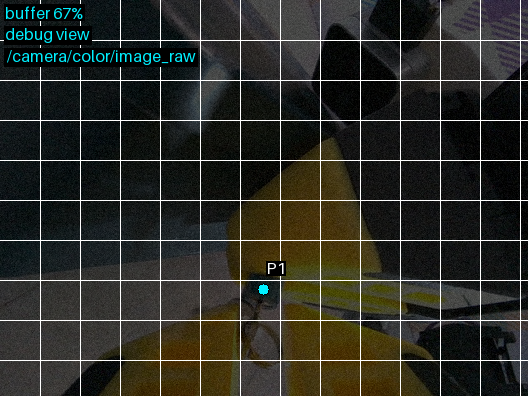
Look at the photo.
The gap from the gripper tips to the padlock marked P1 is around 12 millimeters.
